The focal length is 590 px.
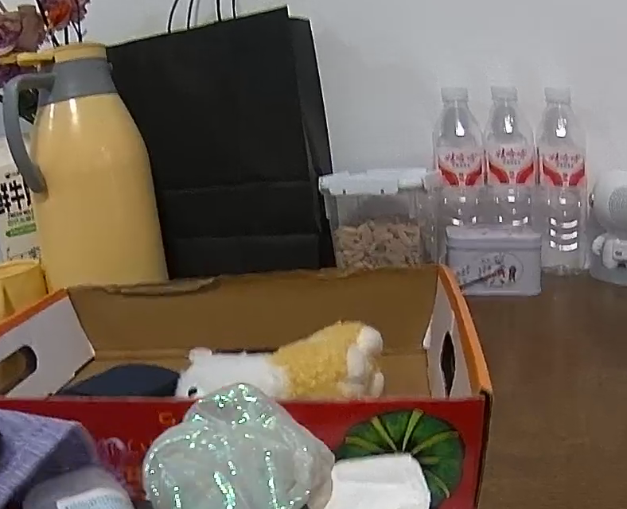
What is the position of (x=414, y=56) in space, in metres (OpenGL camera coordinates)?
(0.131, 0.252, -0.711)

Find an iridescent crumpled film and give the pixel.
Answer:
[231,494]

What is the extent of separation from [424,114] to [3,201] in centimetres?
54.0

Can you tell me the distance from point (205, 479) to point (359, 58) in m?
0.686

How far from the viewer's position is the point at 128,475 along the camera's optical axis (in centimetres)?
26.3

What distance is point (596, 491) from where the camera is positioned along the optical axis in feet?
0.886

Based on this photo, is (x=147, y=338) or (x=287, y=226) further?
(x=287, y=226)

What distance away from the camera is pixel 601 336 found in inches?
19.07

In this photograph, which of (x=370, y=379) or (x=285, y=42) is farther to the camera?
(x=285, y=42)

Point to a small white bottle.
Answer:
(79, 506)

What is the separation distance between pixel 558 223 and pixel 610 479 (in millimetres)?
438

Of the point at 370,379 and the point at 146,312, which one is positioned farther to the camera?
the point at 146,312

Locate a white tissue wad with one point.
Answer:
(382,502)

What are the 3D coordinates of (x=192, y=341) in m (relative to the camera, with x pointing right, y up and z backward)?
(-0.102, -0.073, -0.491)

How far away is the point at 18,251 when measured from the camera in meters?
0.698

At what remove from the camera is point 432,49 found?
0.704 m

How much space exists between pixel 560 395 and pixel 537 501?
130 millimetres

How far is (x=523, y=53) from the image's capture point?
26.70 inches

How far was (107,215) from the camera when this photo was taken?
0.592 meters

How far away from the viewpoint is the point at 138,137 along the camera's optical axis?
0.623 m
